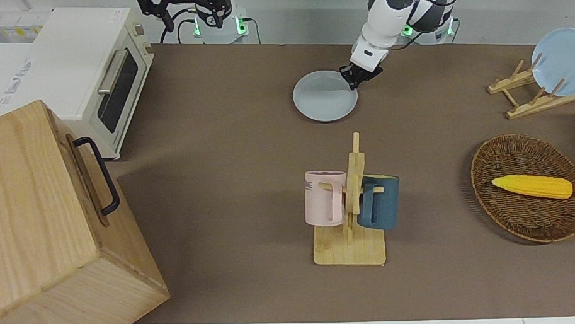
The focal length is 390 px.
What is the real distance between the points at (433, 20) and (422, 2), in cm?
5.2
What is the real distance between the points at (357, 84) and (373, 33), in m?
0.227
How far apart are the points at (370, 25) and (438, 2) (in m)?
0.173
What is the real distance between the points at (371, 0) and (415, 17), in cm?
11.4
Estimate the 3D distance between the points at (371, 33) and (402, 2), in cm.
10.6
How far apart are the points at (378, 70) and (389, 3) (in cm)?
27.2
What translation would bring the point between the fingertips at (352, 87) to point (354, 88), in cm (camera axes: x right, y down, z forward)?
0.7, 0.3, -1.1
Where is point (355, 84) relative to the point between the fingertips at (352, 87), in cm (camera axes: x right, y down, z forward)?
0.8, -0.8, -2.2
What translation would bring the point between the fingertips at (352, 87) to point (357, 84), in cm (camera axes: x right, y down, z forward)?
1.3, -0.9, -3.1
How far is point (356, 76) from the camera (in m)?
1.060
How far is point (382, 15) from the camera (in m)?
0.858
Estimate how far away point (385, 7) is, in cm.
84.2
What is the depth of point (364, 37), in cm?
93.3
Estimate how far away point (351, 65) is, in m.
1.036
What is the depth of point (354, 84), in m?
1.110
